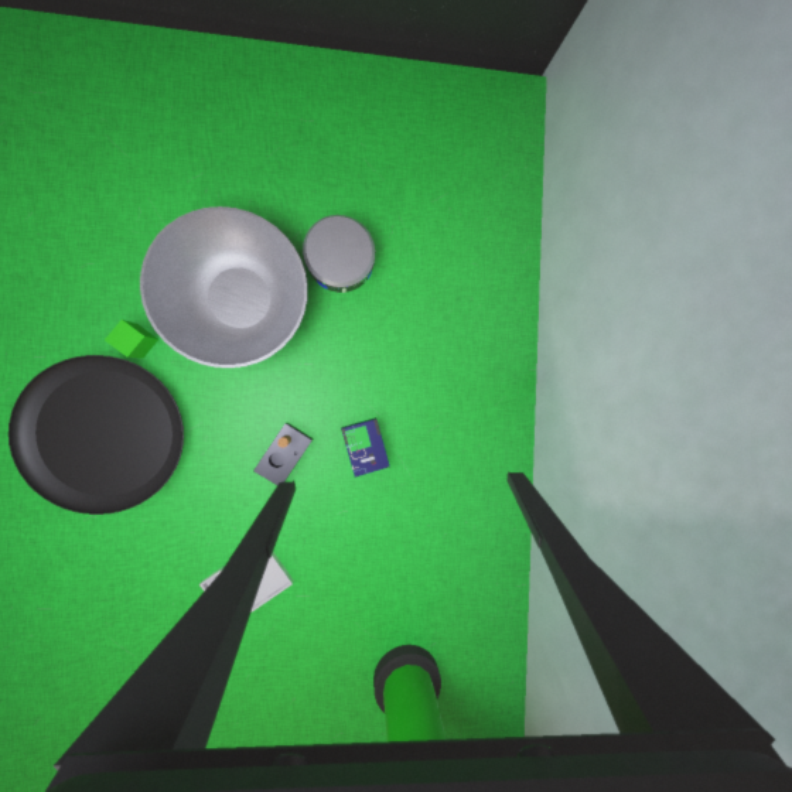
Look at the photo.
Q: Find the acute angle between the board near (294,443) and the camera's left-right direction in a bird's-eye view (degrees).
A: 56 deg.
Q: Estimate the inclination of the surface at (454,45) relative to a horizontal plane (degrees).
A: 90 deg.
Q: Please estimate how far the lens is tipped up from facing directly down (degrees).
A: 7 deg.
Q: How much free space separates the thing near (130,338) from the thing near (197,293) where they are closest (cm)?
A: 2.8 cm.
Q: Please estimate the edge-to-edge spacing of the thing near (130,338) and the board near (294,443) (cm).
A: 18.2 cm.
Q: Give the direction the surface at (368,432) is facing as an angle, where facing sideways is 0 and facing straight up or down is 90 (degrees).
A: 90 deg.
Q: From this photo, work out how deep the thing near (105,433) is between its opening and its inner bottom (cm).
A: 1.2 cm.
